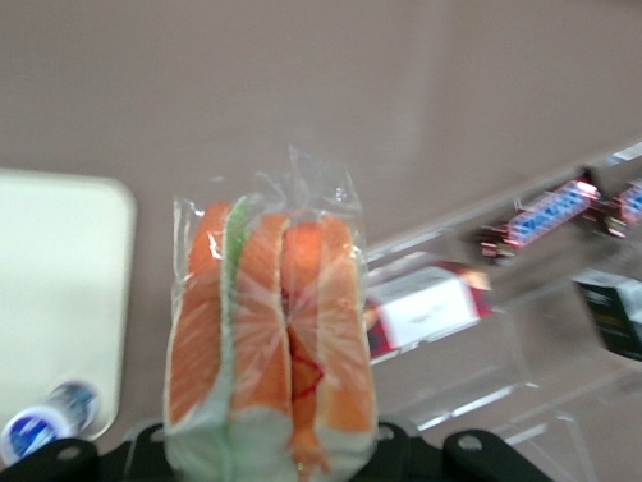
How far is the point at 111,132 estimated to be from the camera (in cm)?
49.9

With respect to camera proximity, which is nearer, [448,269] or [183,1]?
[448,269]

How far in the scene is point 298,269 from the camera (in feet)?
0.38

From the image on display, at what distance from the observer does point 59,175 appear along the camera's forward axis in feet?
1.63

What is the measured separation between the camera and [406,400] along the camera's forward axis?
0.53 metres

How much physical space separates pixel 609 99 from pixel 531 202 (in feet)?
0.48

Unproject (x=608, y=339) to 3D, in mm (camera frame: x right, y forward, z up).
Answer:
(255, 443, -87)

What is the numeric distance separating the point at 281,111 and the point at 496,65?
0.24 meters

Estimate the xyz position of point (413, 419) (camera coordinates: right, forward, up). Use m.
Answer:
(0.098, 0.532, -0.190)

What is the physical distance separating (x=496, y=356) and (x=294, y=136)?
0.32 m

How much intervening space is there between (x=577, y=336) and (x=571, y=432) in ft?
0.35

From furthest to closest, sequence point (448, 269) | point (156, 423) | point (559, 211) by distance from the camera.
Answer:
point (559, 211) > point (448, 269) > point (156, 423)

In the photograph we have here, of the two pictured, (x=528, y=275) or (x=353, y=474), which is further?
(x=528, y=275)

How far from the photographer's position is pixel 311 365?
9.9cm

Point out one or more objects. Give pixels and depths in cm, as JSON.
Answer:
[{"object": "sandwich", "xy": [273, 334], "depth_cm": 9.9}]

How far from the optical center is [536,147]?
53.4 cm

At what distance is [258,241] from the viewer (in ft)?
0.39

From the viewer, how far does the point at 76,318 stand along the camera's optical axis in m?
0.50
